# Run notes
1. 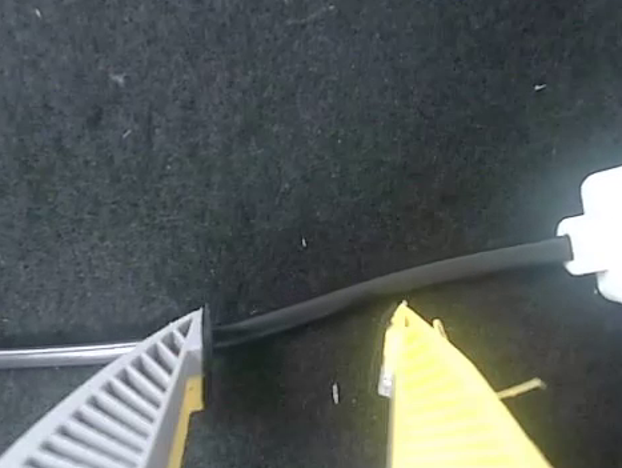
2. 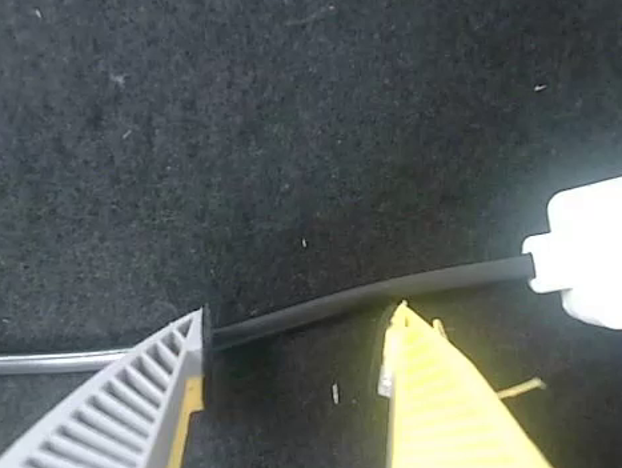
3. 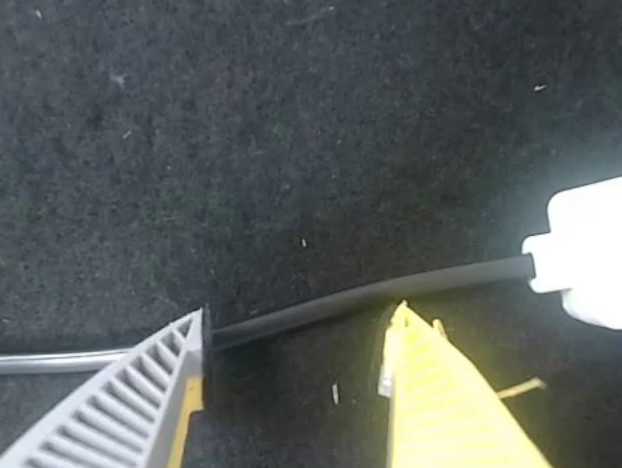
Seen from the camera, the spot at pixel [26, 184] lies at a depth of 13.1 cm.
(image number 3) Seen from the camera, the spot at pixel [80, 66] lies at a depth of 13.3 cm.
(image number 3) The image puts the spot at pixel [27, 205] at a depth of 13.1 cm.
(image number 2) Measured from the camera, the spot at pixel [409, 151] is 13.7 cm away.
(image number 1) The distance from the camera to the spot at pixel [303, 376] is 13.3 cm.
